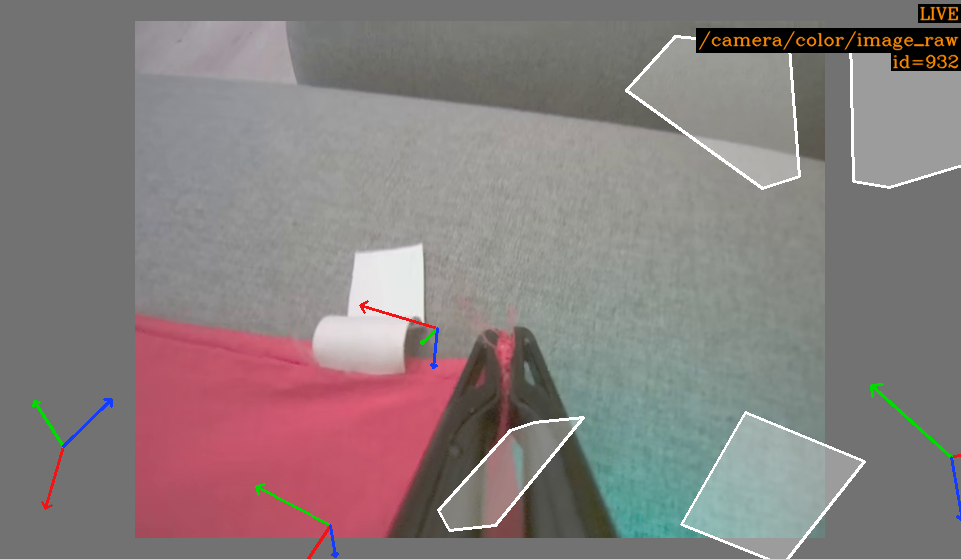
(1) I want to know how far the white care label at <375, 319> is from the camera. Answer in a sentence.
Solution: The camera is separated from the white care label at <375, 319> by 111 mm.
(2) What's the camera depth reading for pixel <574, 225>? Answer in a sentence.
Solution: Pixel <574, 225> appears at a camera distance of 140 mm.
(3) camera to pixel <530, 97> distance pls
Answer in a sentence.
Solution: The image puts pixel <530, 97> at a depth of 325 mm.
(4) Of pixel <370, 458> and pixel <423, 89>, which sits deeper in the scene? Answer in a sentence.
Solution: Seen from the camera, of pixel <370, 458> and pixel <423, 89> the further one is pixel <423, 89>.
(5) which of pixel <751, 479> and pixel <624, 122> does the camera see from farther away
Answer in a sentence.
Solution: Of pixel <751, 479> and pixel <624, 122>, the one sitting further away is pixel <624, 122>.
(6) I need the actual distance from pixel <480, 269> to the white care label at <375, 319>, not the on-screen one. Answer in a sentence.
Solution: Going straight from pixel <480, 269> to the white care label at <375, 319> covers 40 mm.
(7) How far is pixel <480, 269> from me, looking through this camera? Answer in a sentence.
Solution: In camera coordinates, pixel <480, 269> has a depth of 131 mm.
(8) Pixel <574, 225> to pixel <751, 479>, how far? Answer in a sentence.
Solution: Measured in 3D, the distance from pixel <574, 225> to pixel <751, 479> is 98 mm.
